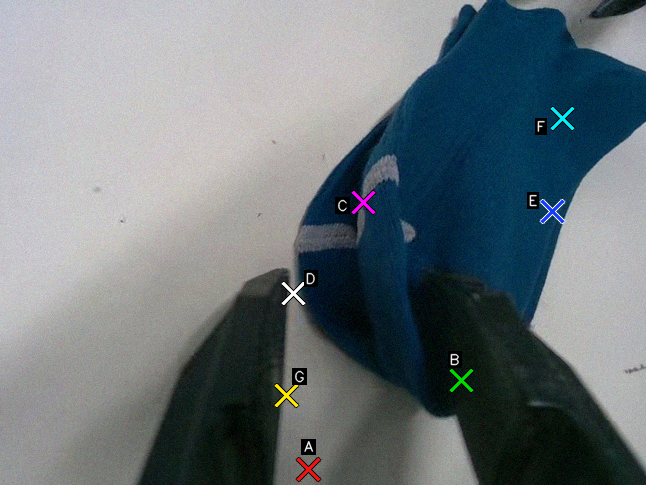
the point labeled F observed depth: 6.0 in.
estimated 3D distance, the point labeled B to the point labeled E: 3.2 in.
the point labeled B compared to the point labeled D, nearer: The point labeled B.
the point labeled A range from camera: 3.6 in.
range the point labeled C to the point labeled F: 4.1 in.
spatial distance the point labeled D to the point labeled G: 1.1 in.
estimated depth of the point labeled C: 3.9 in.
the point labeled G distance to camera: 3.8 in.
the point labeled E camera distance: 5.1 in.
